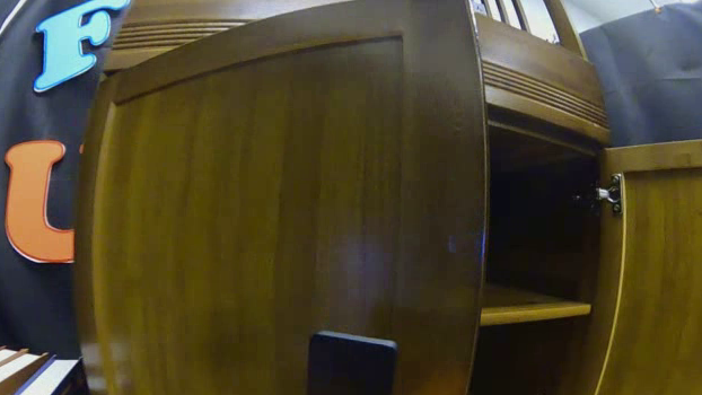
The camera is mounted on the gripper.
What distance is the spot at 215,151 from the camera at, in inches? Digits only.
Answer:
7.0
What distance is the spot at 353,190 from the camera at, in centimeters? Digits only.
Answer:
15.2
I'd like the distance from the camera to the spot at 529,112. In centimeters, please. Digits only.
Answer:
32.5
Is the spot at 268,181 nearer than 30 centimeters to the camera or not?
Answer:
Yes.
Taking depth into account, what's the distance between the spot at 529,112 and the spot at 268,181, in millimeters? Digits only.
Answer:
284
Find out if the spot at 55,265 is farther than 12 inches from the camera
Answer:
Yes.
